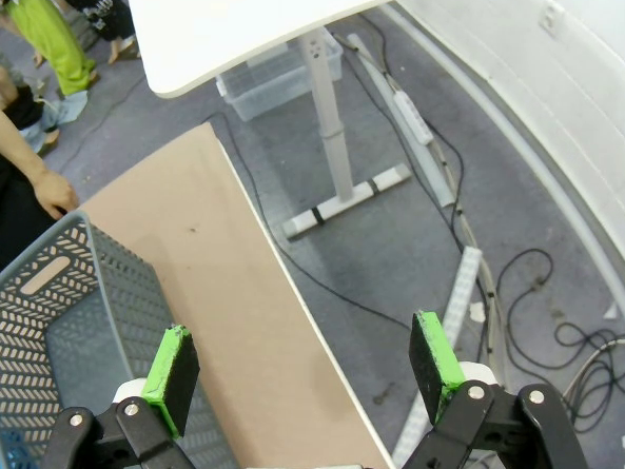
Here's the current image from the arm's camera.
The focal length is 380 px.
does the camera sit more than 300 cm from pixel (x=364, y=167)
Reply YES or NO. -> NO
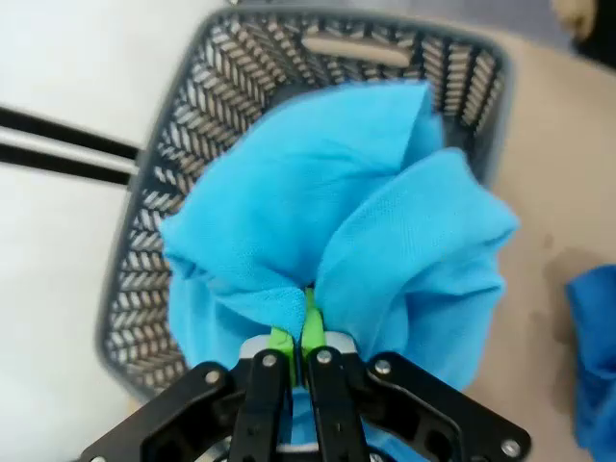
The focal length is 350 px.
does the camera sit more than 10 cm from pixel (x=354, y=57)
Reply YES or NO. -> YES
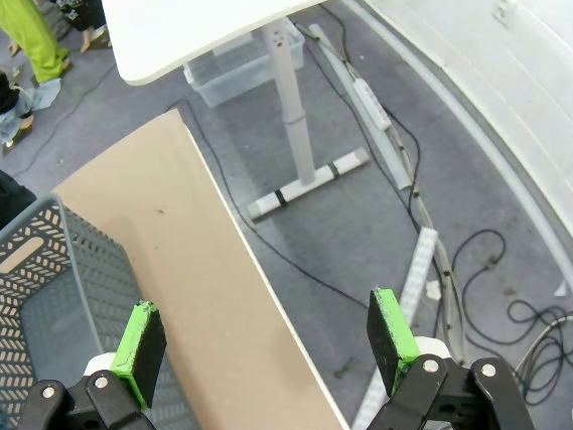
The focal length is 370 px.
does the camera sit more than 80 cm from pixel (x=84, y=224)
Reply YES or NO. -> NO
